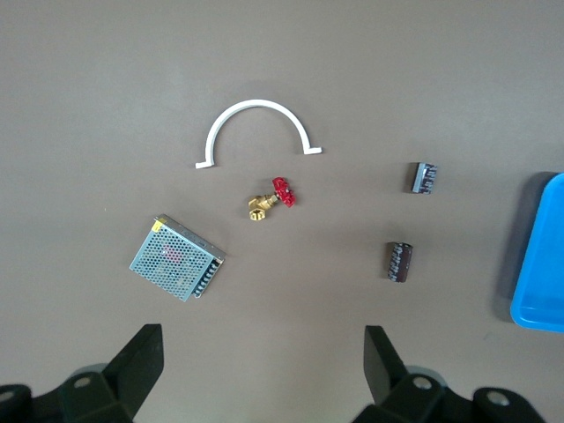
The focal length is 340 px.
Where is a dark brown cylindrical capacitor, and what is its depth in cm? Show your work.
Location: (400, 260)
Endpoints: (395, 281), (404, 242)
Size in pixels = √((404 - 395)² + (281 - 242)²) = 40 px
Real size ≈ 6.6 cm
Distance from the camera = focal length × real size / size in pixels = 340 × 6.6 / 40 = 56.1 cm
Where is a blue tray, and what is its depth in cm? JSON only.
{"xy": [538, 306], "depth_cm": 59.0}
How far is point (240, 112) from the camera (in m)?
0.542
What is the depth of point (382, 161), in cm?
55.1
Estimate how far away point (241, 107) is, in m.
0.531
